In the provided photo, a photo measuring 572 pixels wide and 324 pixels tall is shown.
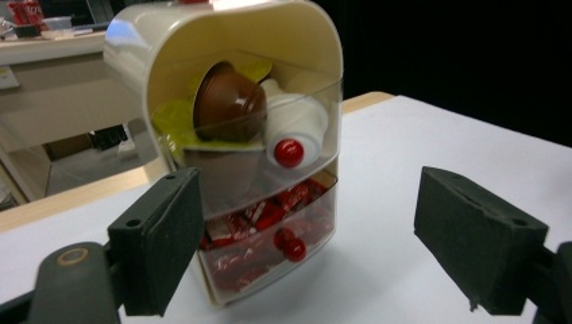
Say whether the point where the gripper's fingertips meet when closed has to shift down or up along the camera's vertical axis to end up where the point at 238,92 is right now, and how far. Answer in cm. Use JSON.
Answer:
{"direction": "up", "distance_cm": 4.9}

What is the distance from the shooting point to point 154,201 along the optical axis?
0.075 m

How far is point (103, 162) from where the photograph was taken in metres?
1.767

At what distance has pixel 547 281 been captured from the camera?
6.1 centimetres

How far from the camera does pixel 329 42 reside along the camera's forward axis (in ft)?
0.613

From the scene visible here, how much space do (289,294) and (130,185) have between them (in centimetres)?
28.9

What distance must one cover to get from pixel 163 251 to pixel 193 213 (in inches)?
0.76

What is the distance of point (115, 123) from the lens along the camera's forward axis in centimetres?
143.5

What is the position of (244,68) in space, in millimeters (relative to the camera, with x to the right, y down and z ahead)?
(-34, -78, 243)

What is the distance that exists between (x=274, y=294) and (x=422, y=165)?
10.47 inches

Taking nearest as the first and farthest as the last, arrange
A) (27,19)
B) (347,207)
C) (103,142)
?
(347,207) → (27,19) → (103,142)

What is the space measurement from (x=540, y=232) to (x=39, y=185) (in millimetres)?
1936

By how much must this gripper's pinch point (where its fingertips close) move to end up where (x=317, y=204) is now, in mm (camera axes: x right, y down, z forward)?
(15, 26, 118)

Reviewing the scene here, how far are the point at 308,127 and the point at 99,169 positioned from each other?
6.202ft

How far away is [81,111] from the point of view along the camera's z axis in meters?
1.337

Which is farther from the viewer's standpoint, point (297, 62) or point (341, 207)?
point (341, 207)

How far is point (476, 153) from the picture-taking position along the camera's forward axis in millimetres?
407

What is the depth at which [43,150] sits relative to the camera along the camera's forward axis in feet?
5.522

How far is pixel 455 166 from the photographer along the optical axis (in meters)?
0.383

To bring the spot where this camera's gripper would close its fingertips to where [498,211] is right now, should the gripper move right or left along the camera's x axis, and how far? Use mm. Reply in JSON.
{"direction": "right", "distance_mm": 42}

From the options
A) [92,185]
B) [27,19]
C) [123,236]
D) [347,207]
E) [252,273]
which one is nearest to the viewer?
[123,236]

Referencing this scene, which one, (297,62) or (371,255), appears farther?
(371,255)

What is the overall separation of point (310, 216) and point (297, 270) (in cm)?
6.3

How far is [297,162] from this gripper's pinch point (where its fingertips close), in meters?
0.052

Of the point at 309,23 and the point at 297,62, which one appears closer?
the point at 309,23

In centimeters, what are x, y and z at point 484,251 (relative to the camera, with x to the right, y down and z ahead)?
(4.8, 2.2, 7.0)

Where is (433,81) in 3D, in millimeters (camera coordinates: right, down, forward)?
(581, -317, 1146)
